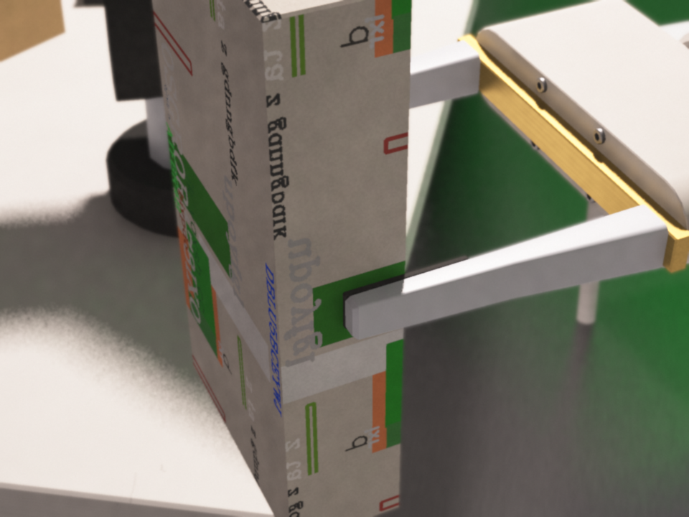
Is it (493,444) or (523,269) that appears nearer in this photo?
(523,269)

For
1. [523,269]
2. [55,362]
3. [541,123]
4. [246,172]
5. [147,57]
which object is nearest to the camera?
[246,172]

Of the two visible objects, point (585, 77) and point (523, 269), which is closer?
point (523, 269)

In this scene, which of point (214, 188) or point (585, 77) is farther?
point (585, 77)

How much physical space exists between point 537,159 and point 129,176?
1.710m

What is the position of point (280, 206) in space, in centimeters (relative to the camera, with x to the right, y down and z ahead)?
(-1.6, -1.3, 31.8)

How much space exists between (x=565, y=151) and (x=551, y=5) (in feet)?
9.441

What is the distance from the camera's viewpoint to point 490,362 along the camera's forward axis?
6.227 ft

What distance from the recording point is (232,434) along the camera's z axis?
43.4 cm

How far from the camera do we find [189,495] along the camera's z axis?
624 mm

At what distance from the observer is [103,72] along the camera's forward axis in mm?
1077

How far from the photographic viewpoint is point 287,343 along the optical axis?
0.347 metres

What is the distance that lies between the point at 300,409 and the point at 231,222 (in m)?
0.057

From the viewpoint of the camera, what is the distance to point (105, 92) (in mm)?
1040

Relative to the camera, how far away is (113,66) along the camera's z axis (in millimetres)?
780

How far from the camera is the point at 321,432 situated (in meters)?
0.375

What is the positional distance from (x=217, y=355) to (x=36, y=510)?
260 mm

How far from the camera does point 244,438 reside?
16.49 inches

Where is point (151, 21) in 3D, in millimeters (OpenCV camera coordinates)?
(-117, -144, 770)

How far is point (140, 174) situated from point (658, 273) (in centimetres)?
142.5

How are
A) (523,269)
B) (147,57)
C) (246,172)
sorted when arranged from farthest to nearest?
1. (147,57)
2. (523,269)
3. (246,172)

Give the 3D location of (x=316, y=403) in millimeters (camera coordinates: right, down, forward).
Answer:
(-8, 42, 366)

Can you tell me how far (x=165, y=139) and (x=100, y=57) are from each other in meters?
0.301
